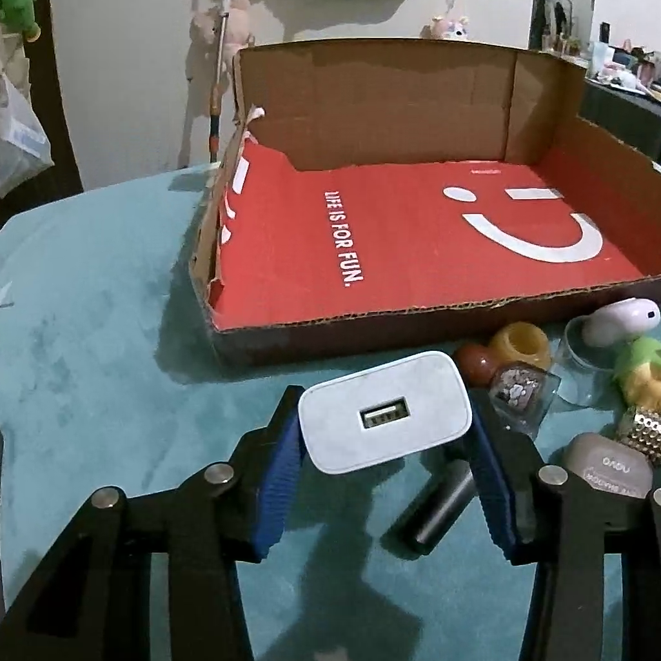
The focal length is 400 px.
Prompt: If I'm looking through this camera, how far away is the white power bank at [407, 406] in centimeters?
Response: 10.1 centimeters.

Prompt: If I'm looking through this camera, how far away is the cardboard box at [411, 193] in centimeters?
Response: 35.6 centimeters.

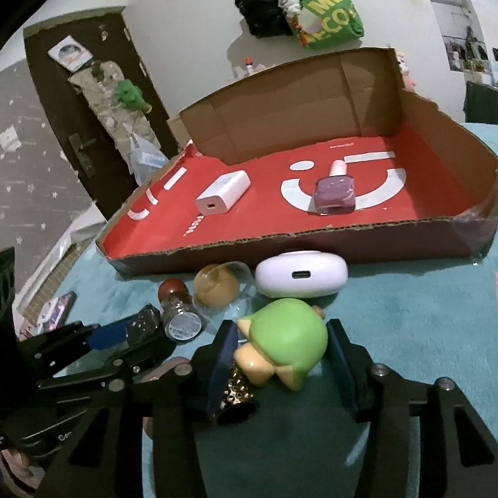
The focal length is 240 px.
Prompt: If I'm looking through this camera, how far away is the small figurine at [286, 334] in centimeters?
Response: 9.7 centimeters.

Prompt: If I'm looking through this camera, how far away is the pink nail polish bottle at [333, 192] in centimeters?
Response: 18.0 centimeters.

